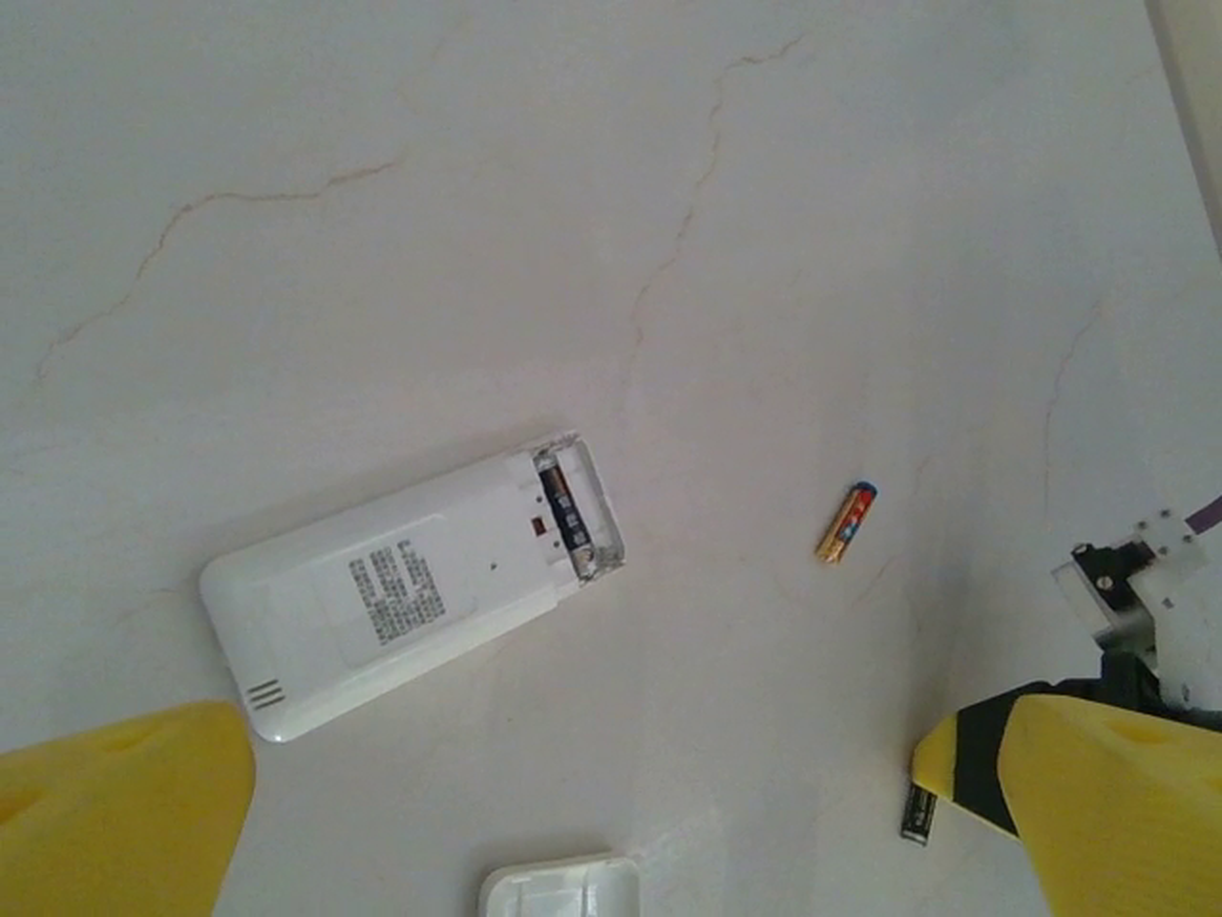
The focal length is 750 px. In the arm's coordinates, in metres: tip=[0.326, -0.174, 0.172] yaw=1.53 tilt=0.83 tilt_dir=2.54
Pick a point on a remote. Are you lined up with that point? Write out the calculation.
Remote: pixel (411, 593)
Spot straight below the gripper: (375, 681)
Offset right in the image: about 0.009 m
Offset up in the image: about 0.024 m
Image right, in the arm's axes = (cos(yaw), sin(yaw)) = (cos(1.53), sin(1.53)) = (0.041, 0.999)
Image up, in the arm's axes = (-sin(yaw), cos(yaw)) = (-0.999, 0.041)
Move = offset right * image right + offset up * image up = 0.009 * (0.041, 0.999) + 0.024 * (-0.999, 0.041) = (-0.024, 0.010) m
Goal = tip + move = (0.326, -0.174) + (-0.024, 0.010) = (0.302, -0.164) m
Length of the move = sqrt((-0.024)^2 + 0.010^2) = 0.026 m
Lined up (within 0.02 m)? 0.026 >= 0.02, so no
